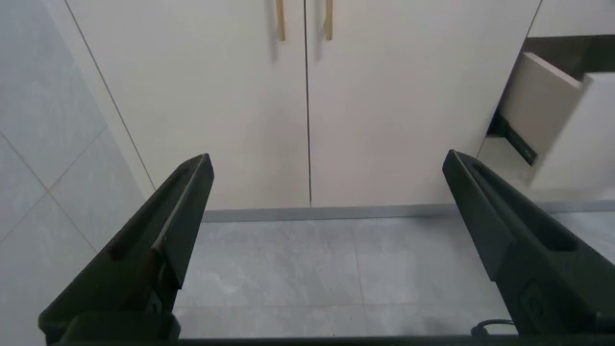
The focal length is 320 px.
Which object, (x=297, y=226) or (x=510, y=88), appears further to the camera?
(x=297, y=226)

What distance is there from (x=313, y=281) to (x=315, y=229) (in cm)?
16.9

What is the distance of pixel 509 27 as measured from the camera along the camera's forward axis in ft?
1.905

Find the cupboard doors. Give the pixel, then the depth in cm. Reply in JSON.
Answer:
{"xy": [307, 96], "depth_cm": 66.5}

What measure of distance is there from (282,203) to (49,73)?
572mm

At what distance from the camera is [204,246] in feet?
3.085

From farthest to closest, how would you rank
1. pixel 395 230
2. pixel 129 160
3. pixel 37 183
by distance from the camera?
1. pixel 395 230
2. pixel 129 160
3. pixel 37 183

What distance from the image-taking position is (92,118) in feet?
2.095

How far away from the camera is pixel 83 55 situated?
58.8cm

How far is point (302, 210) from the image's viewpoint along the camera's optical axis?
97.9cm

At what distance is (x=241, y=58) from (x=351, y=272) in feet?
2.042

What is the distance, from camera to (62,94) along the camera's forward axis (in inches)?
22.01

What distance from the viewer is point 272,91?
654 millimetres

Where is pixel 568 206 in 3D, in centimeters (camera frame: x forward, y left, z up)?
(98.0, -83.3, -9.5)

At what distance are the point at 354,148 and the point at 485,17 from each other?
36.5cm

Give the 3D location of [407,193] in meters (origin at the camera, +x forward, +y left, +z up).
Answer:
(0.877, -0.286, -0.048)

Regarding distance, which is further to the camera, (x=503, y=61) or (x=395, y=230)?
(x=395, y=230)

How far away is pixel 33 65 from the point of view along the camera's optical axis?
499 mm
